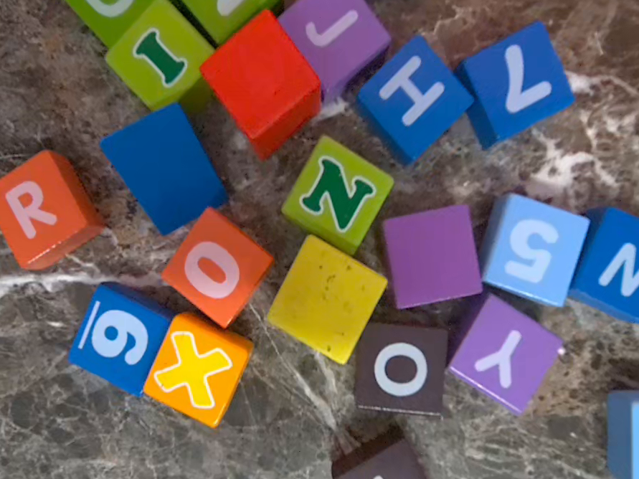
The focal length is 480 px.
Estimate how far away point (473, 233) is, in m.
0.167
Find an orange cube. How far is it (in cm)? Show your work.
Location: (216, 271)
Edges: (184, 241), (251, 295)
Size in pixels = √((251 − 184)² + (295 − 241)²) = 86 px
Physical size ≈ 3.0 cm
Distance from the camera = focal length × physical size / size in pixels = 480 × 3.0 / 86 = 16.7 cm
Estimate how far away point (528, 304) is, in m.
0.182
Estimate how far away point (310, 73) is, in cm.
15.4
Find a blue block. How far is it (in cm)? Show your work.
Location: (402, 82)
Edges: (376, 132), (448, 69)
Size in pixels = √((448 − 376)² + (132 − 69)²) = 96 px
Physical size ≈ 3.2 cm
Distance from the camera = focal length × physical size / size in pixels = 480 × 3.2 / 96 = 16.0 cm
